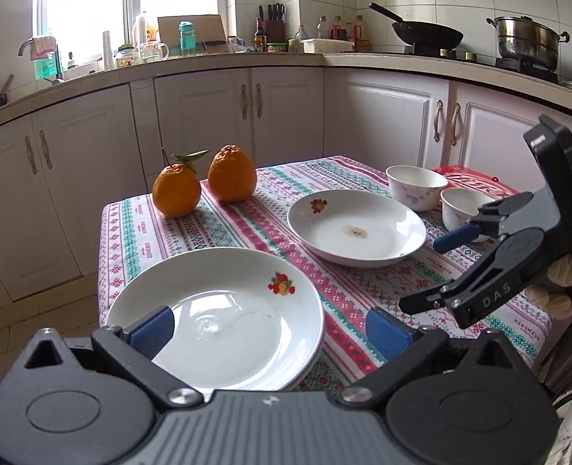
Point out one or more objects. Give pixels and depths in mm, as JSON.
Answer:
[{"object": "striped patterned cloth", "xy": [233, 219], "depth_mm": 437}]

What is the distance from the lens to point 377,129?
1088mm

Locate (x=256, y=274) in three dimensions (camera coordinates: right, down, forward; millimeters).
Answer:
(-29, 41, 288)

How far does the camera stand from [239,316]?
10.29 inches

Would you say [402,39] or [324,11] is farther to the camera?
[324,11]

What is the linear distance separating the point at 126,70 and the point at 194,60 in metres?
0.24

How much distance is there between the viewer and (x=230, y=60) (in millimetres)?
947

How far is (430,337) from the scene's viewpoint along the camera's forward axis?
0.09 meters

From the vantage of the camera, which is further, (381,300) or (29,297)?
(29,297)

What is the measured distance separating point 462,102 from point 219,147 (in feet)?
2.99

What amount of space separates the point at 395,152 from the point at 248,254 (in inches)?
37.29

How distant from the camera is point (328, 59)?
1103 millimetres

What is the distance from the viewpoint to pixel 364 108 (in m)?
1.11

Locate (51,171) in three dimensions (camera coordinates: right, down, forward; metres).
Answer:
(-0.807, -0.220, 0.768)

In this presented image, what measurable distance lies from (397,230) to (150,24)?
149.1 centimetres

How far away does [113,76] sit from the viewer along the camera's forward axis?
74.9 centimetres

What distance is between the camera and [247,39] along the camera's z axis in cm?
139.9

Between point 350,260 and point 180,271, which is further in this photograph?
point 350,260
